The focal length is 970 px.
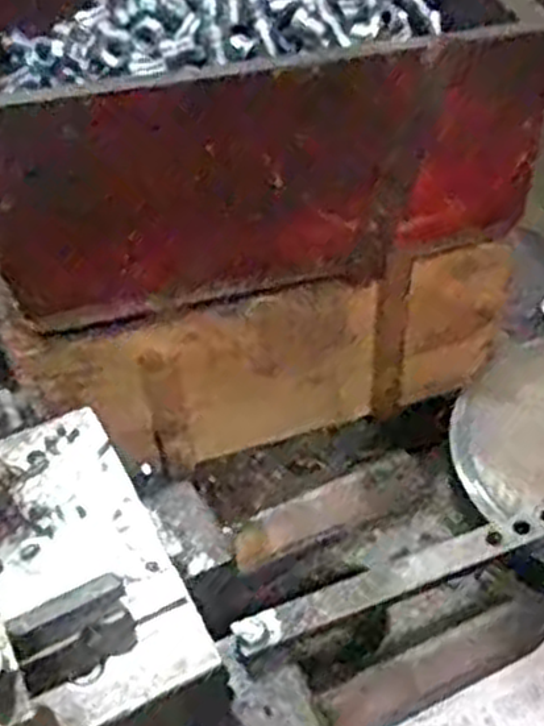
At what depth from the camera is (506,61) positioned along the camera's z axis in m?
0.579

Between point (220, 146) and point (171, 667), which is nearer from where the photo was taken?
point (171, 667)

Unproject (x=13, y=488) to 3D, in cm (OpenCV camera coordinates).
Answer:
(-13.2, 6.5, 51.2)

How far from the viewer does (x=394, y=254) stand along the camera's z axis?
66.8 cm

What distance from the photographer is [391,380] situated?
0.757 metres

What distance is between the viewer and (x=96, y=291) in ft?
2.020

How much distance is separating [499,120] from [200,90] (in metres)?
0.196

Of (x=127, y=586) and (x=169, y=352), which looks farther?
(x=169, y=352)

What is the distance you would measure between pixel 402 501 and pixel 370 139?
0.728ft

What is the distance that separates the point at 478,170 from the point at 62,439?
0.321m

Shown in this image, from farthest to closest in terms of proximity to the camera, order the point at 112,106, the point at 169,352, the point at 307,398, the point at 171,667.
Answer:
the point at 307,398
the point at 169,352
the point at 112,106
the point at 171,667

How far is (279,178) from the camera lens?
60.1 cm

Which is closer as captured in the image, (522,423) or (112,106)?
(112,106)

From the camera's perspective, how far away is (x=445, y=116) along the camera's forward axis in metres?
0.602

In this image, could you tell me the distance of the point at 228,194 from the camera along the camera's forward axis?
0.597 metres

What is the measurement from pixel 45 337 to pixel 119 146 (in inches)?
5.36

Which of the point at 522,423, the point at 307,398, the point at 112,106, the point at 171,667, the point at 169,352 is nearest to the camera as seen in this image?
the point at 171,667

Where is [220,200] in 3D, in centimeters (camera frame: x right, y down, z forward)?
(-3.0, -9.6, 59.9)

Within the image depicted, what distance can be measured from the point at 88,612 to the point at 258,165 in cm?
28.5

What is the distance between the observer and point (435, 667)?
51.3 centimetres

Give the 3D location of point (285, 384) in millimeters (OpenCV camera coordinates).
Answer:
(10, 16, 723)

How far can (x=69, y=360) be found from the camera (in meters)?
0.643

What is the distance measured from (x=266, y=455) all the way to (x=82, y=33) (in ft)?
1.063
